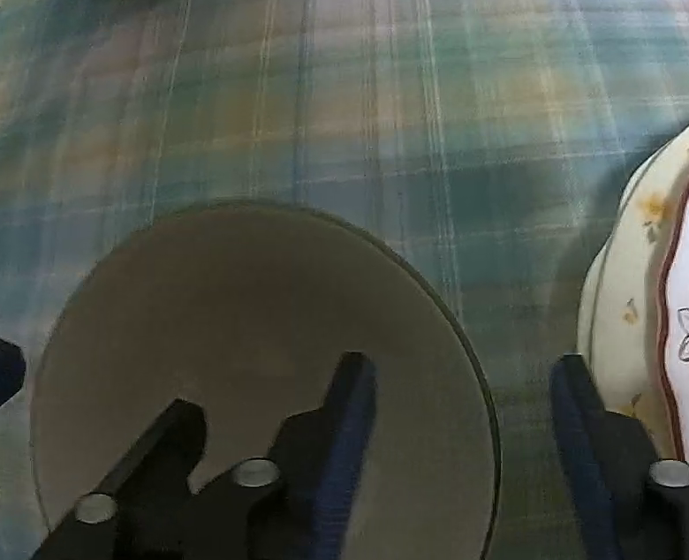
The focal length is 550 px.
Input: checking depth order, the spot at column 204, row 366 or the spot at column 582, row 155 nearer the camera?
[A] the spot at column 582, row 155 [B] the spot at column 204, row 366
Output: B
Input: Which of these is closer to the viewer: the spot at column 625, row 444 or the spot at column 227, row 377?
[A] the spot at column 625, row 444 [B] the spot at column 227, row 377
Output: A
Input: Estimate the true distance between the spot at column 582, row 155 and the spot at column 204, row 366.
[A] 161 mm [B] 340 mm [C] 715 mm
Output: A
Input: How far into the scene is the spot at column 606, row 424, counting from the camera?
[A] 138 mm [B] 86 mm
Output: B
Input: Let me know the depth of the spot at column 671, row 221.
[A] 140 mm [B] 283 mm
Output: A
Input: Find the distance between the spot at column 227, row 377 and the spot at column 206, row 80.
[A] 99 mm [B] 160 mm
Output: B
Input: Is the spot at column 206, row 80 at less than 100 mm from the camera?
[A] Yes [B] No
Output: B
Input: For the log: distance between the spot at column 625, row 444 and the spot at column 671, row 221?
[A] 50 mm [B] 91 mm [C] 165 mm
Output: B
